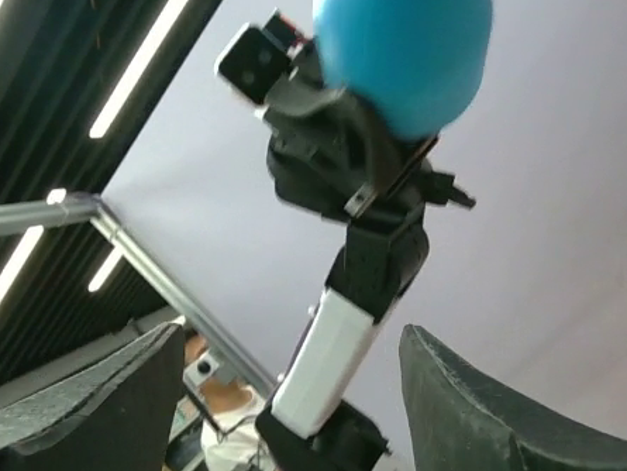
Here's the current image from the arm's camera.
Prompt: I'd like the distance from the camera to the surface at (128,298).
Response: Estimated at 437.3cm.

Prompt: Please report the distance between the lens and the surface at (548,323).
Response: Close to 76.0cm.

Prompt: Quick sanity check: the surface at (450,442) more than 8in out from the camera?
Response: no

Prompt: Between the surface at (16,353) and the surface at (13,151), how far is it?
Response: Estimated: 200.8cm.

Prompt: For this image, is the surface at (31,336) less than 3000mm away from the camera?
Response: no

